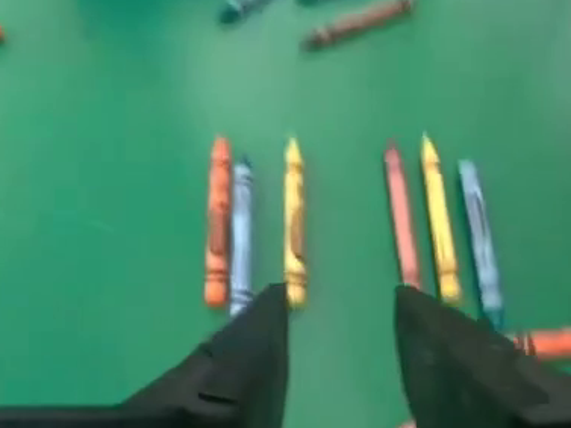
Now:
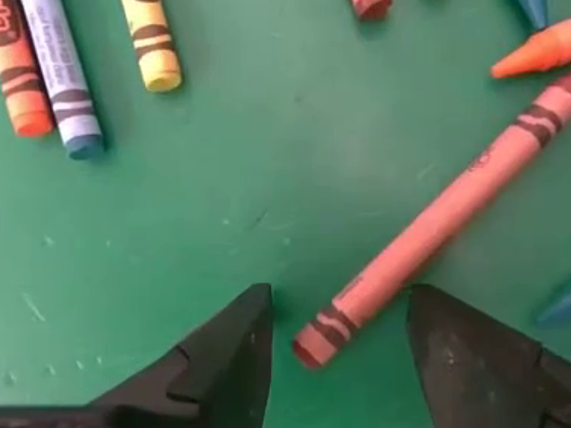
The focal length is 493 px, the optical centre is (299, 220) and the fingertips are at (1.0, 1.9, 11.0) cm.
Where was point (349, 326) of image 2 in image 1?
out of view
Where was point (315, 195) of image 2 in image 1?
[361, 388]
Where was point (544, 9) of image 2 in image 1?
[500, 327]
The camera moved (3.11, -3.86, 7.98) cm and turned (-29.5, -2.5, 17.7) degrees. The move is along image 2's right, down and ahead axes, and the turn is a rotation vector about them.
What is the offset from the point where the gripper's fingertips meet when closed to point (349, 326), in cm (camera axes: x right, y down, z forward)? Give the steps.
Match in image 1: out of view, so can't triangulate
Estimated depth: about 9.9 cm
Right of the camera = (x - centre x) * depth / focal length = (349 - 299) * 9.9 / 493 = 1.0 cm
Down from the camera = (y - centre y) * depth / focal length = (326 - 220) * 9.9 / 493 = 2.1 cm
Offset = (right, down, depth) - fingertips = (1.0, 2.1, 9.9) - (1.0, 1.9, 11.0) = (0.0, 0.2, -1.1) cm
Is that point where the fingertips would close? yes
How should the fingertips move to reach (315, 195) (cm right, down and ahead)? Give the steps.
Match in image 1: (361, 388)
Lens distortion: small
Without the rotation = (361, 388) rotated by (29.5, 2.5, -17.7) degrees = (389, 101)
Shift in y = 101 - 195 = -94 px
Pixels from centre = 101 - 220 = -119 px
Depth = (focal length * move down - pixels from centre * move ahead) / shift = (493 * (-3.86) - (-119) * 7.98) / (-94) = (-1902.98 - (-949.62)) / (-94) = -953.36 / (-94) = 10.1 cm
Right of the camera = (x - centre x) * depth / focal length = (315 - 299) * 10.1 / 493 = 0.3 cm
Down from the camera = (y - centre y) * depth / focal length = (195 - 220) * 10.1 / 493 = -0.5 cm
Offset = (right, down, depth) - fingertips = (0.3, -0.5, 10.1) - (1.0, 1.9, 11.0) = (-0.7, -2.4, -0.9) cm
Is that point where the fingertips would close? no
